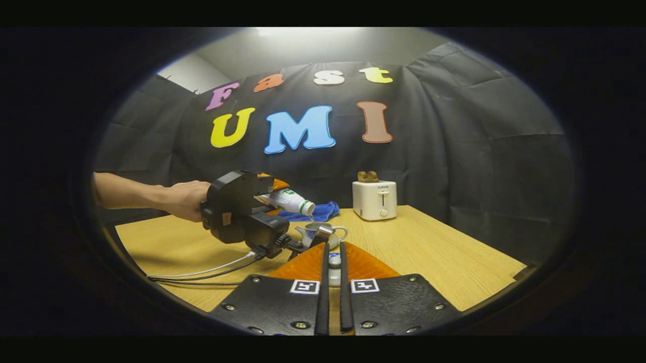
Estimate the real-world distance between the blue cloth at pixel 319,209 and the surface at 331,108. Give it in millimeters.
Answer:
599 mm
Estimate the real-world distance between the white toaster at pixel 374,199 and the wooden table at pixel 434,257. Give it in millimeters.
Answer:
322 mm
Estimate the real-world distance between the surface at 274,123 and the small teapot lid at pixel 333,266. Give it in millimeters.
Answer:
846 mm
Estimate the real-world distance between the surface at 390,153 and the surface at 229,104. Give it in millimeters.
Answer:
1141 mm
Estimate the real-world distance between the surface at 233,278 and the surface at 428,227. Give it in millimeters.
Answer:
527 mm
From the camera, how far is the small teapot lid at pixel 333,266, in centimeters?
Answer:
10.4 cm
